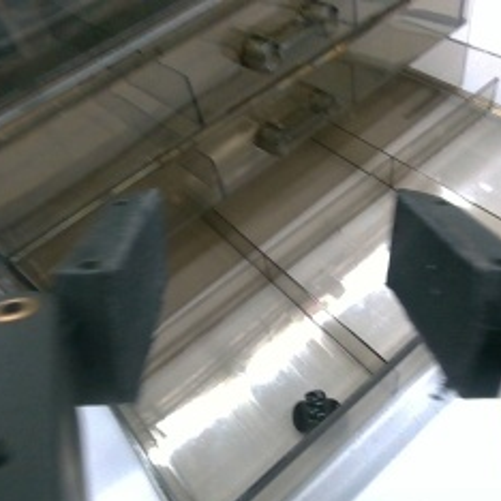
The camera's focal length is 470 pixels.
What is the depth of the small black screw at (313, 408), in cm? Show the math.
Actual size: about 1.4 cm
Edge pixels: (296, 426), (325, 397)
Size in the image = sqrt((325 - 296)^2 + (426 - 397)^2) = 41 px
Distance = focal length * actual size / size in the image = 470 * 1.4 / 41 = 16.0 cm
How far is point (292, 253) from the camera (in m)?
0.199
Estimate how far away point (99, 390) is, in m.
0.081
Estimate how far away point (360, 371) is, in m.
0.163
